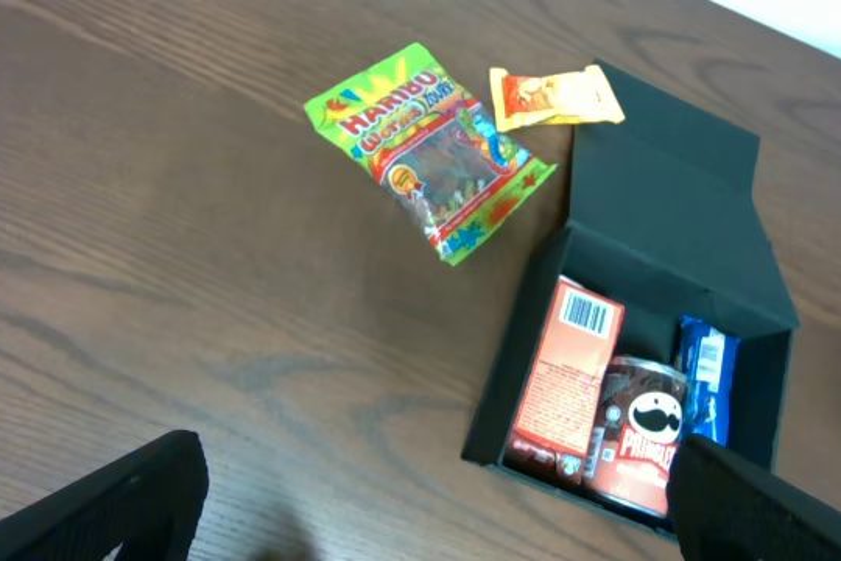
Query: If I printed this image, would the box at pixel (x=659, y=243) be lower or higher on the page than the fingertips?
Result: The box at pixel (x=659, y=243) is higher in the image.
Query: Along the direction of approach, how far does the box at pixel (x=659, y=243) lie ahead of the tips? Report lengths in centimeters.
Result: Close to 29.6 cm.
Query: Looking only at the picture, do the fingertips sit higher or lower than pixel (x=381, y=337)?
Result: The fingertips are lower in the picture.
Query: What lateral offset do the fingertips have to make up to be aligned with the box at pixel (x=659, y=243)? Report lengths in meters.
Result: Maybe 0.176 m to the right.
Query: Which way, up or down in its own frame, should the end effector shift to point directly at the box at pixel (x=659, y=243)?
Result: It's down in the gripper's frame.
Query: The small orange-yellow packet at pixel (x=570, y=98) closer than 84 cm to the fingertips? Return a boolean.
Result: True
